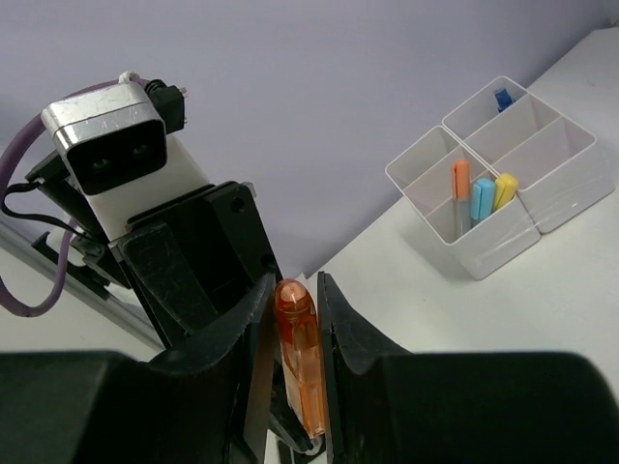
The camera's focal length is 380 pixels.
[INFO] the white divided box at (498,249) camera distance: 44 cm
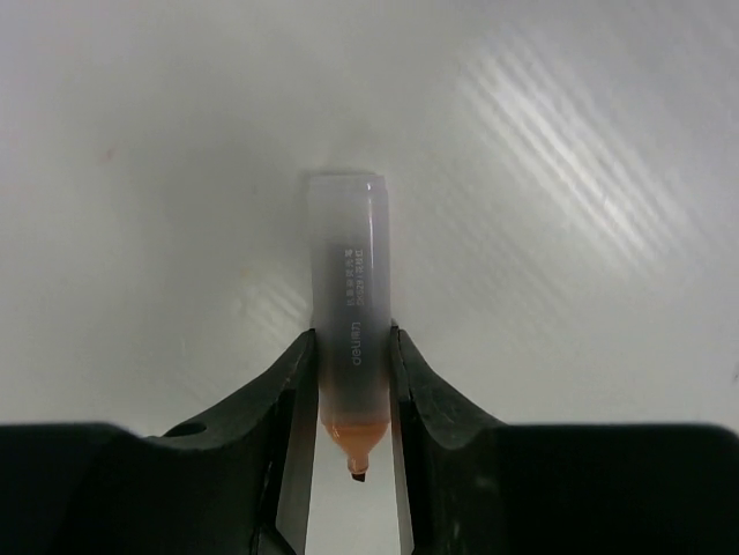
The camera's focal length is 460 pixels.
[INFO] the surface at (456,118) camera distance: 13 cm
